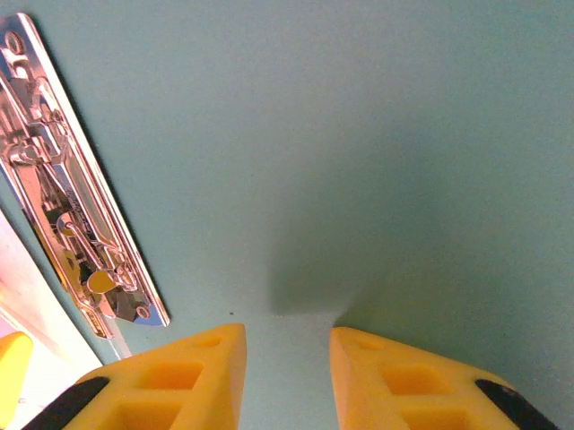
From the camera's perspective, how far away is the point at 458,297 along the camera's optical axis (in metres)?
0.069

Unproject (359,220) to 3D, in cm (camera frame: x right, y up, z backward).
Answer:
(1.5, -0.1, -7.1)

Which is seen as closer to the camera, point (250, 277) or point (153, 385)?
point (153, 385)

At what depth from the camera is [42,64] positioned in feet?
0.297

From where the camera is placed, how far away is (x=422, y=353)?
0.073 meters

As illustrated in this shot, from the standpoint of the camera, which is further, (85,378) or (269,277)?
(269,277)

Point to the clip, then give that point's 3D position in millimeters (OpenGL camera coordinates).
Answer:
[71,197], at (-68, 6, -111)

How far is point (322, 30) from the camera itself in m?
0.058

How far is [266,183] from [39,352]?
0.683 feet

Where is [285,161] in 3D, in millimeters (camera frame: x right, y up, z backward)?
(0, 11, -73)

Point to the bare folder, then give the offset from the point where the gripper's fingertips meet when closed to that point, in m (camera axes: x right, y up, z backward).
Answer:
(359, 134), offset (0.012, 0.048, 0.031)

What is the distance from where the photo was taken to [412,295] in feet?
0.240

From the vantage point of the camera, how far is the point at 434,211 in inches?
2.49

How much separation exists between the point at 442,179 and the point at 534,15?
0.025 metres

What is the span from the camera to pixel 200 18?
0.068m

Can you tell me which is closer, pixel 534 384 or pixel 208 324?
pixel 534 384

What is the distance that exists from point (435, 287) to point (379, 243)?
1.4 centimetres

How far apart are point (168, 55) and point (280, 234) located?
4.6 cm

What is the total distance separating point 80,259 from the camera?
4.90 inches
